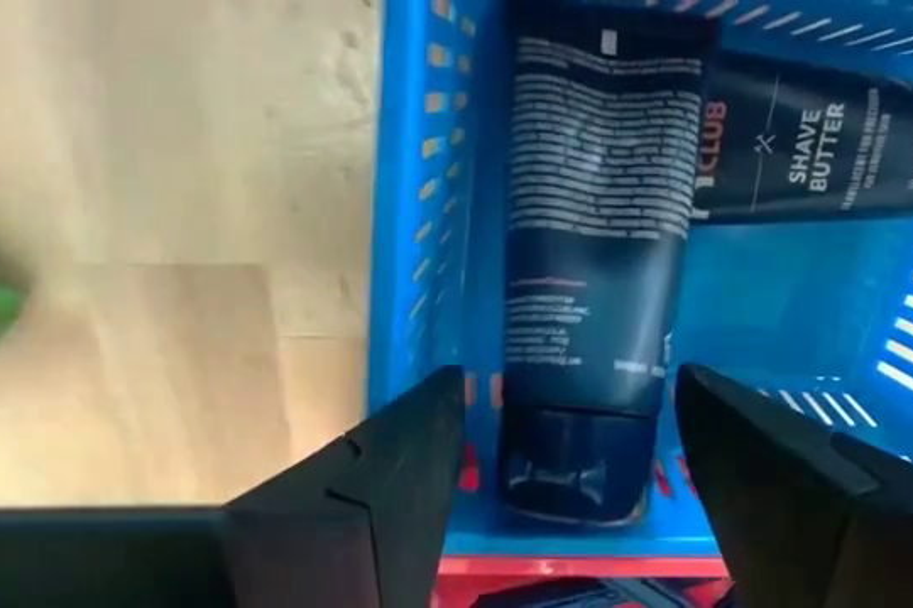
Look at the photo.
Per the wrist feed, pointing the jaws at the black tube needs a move up.
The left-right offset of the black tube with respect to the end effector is 0.1 centimetres to the right.
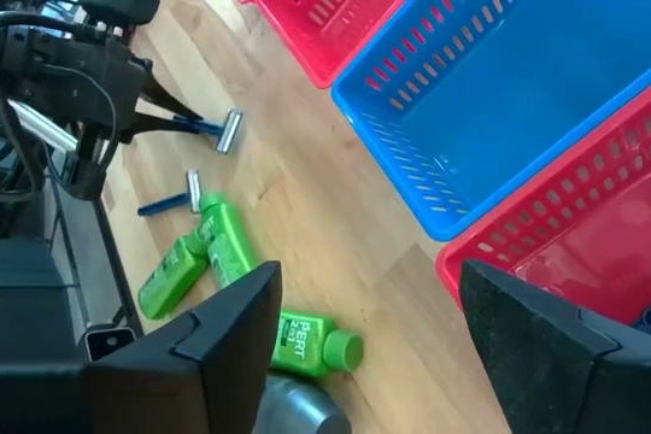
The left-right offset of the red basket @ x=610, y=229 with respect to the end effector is 11.5 centimetres to the right.
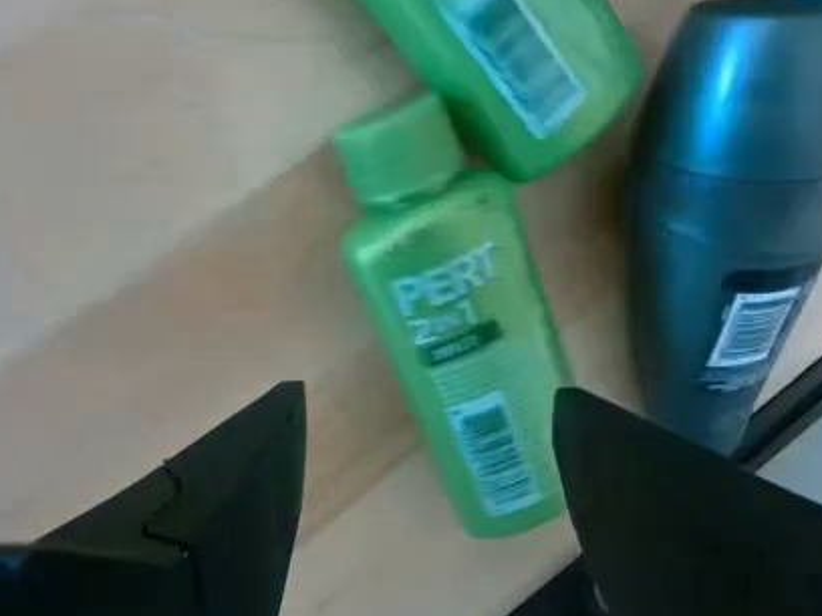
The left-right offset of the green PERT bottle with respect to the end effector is 0.5 centimetres to the right.
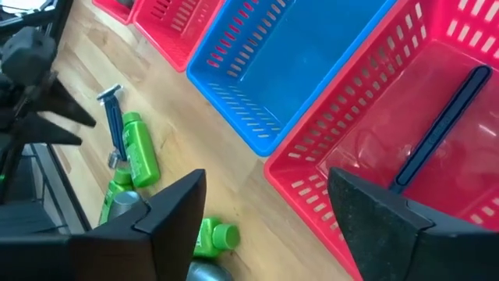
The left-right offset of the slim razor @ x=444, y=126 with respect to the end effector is 11.4 centimetres to the right.
